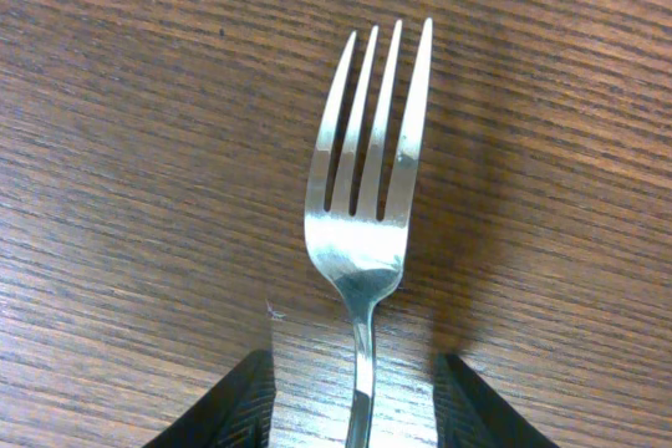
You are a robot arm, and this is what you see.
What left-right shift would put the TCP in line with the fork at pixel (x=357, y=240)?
0.2cm to the right.
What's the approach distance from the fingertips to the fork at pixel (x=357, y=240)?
0.9cm.
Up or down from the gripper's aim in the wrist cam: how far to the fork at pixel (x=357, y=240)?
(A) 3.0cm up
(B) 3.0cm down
A
